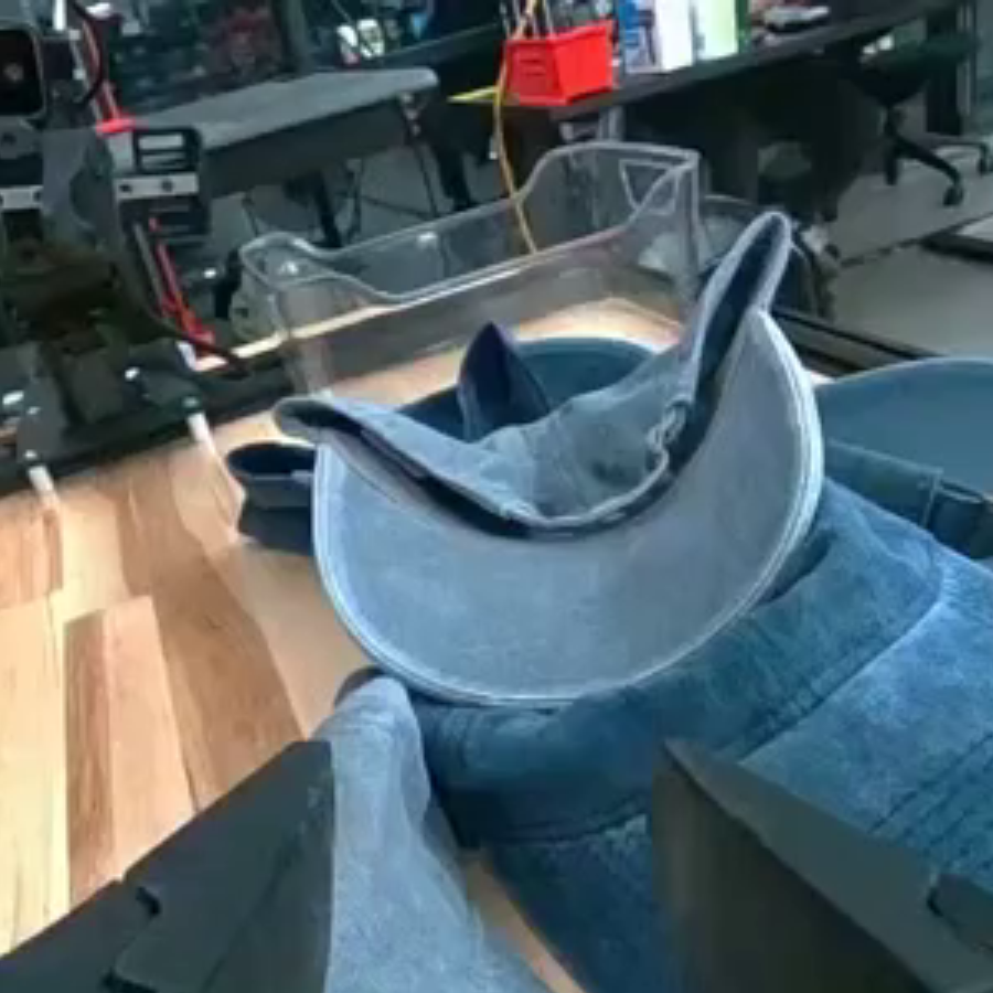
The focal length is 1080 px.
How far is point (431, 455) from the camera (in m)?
0.385
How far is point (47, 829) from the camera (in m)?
0.383
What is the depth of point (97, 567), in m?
0.572
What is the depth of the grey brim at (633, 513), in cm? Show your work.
Actual span ≈ 14.6 cm
Endpoints: (332, 601), (819, 460)
Span in the image = √((819 − 332)² + (601 − 460)²) = 507 px
Distance = focal length × actual span ÷ span in the image = 1080 × 14.6 ÷ 507 = 31.1 cm
